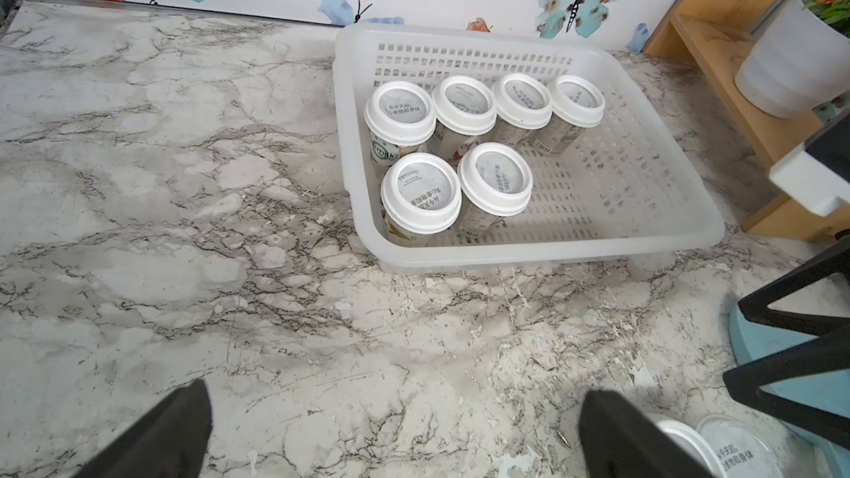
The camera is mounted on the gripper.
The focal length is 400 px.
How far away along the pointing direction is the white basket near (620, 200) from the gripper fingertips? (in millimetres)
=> 314 millimetres
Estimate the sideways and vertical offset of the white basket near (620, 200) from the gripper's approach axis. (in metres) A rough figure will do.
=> 0.25 metres right and 0.12 metres down
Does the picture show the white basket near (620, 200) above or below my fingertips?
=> above
